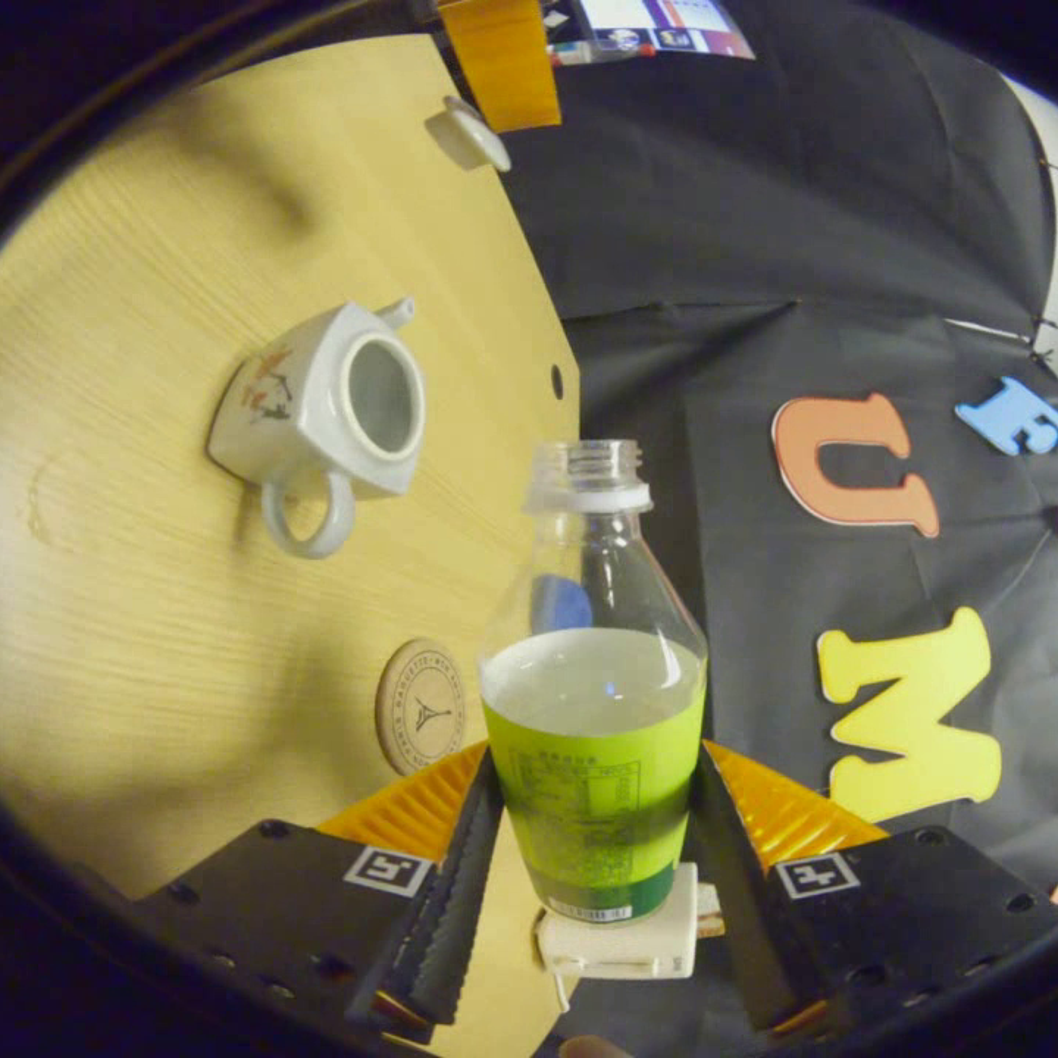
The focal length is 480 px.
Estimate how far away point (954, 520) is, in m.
0.619
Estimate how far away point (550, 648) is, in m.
0.101
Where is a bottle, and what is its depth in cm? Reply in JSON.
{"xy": [592, 656], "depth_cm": 10.0}
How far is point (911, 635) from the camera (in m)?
0.572
